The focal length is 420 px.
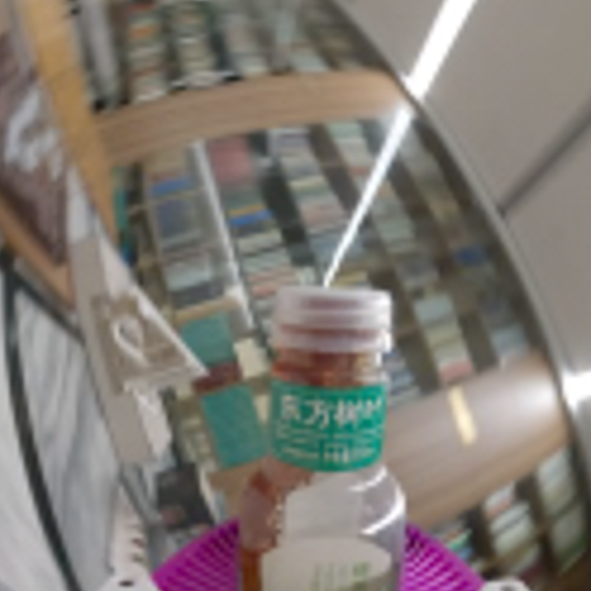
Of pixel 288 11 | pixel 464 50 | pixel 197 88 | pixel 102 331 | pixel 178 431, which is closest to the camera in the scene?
pixel 102 331

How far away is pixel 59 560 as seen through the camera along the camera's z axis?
14.68 inches

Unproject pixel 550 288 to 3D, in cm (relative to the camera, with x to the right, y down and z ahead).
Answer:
(186.8, -11.4, 267.1)

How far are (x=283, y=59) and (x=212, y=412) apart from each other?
3.223m

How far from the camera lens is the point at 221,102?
10.150ft

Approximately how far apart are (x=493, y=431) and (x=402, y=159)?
84.44 inches

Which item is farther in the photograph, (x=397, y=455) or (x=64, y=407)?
(x=397, y=455)

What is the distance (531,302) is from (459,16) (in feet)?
8.156

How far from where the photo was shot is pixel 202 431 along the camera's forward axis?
2.201m

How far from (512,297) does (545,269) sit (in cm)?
34.7

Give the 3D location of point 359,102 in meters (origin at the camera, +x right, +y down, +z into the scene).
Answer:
(0.525, -1.697, 3.319)

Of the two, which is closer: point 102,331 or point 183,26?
point 102,331

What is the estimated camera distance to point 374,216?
2.876 m

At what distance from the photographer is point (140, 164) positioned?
9.272 ft

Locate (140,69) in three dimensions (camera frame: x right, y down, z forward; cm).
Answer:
(-146.6, -218.9, 330.0)

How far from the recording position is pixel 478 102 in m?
2.890

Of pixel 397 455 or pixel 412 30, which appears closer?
pixel 397 455

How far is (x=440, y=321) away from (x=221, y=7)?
420.2 centimetres

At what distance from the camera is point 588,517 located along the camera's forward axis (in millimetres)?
2244

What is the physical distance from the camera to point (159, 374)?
2.937ft

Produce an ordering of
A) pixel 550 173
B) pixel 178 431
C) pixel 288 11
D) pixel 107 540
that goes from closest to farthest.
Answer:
1. pixel 107 540
2. pixel 178 431
3. pixel 550 173
4. pixel 288 11

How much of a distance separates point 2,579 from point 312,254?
2.537 meters

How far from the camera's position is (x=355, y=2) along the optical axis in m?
3.890
